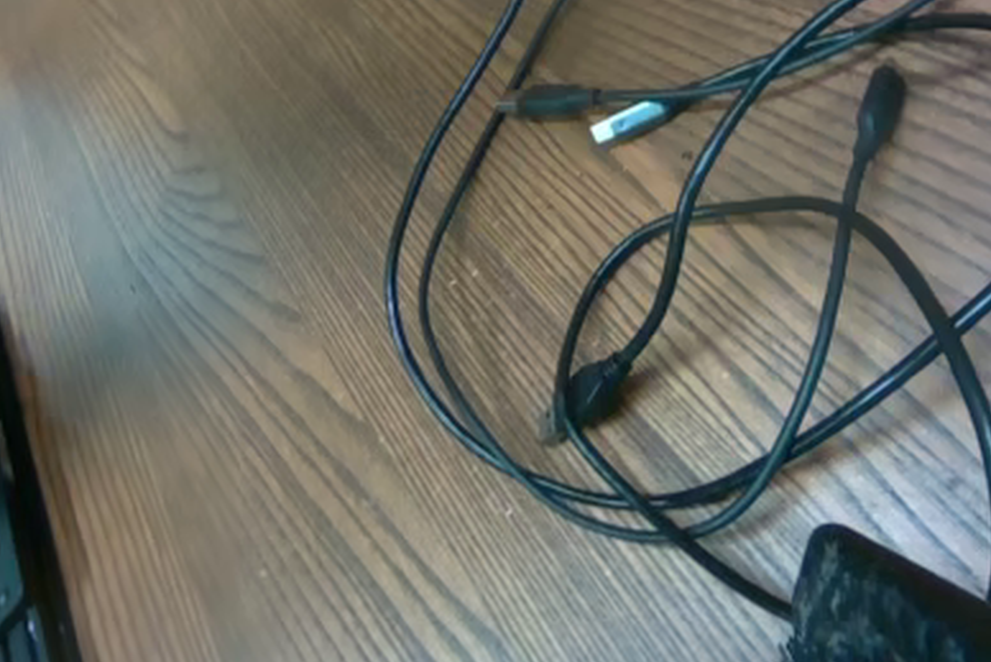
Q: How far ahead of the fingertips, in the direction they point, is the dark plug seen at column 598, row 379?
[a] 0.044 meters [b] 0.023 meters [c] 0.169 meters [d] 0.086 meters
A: c
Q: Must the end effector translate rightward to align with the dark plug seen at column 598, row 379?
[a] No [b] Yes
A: b
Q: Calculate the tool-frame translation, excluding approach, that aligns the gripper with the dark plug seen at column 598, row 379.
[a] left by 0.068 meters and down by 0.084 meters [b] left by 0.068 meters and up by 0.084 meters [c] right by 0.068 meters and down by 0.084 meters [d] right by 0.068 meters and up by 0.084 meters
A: c
